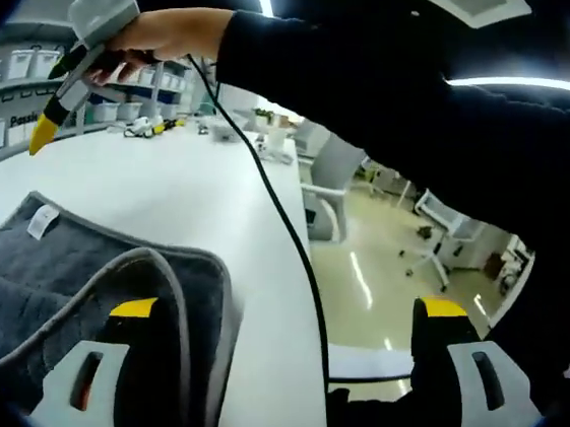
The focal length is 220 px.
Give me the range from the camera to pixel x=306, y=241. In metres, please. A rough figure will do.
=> Pixel x=306, y=241 sits about 0.26 m away.
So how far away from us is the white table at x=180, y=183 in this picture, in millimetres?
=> 359 mm from the camera.
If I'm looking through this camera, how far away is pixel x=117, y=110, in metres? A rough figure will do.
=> Its depth is about 2.02 m.
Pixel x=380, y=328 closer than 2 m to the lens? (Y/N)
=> Y
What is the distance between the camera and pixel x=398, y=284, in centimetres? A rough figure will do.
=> Estimated at 147 cm.
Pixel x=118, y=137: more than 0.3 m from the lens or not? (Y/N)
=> Y
